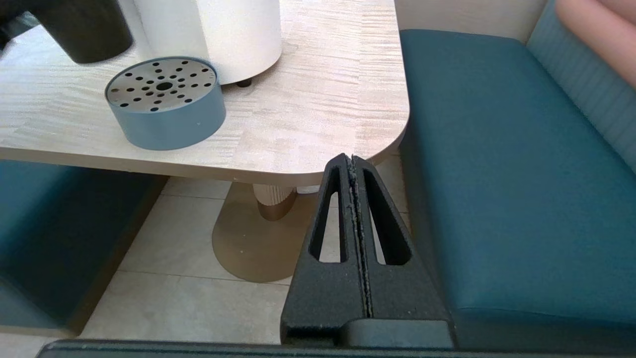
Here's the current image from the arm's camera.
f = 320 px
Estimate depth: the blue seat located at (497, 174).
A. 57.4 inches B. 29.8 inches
B

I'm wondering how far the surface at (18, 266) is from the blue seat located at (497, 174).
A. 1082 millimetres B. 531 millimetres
A

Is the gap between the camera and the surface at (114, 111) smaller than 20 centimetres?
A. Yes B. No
B

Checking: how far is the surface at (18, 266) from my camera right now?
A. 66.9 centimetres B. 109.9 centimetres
A

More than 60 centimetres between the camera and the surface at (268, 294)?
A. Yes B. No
A

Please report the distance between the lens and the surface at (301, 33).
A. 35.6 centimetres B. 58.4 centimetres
B

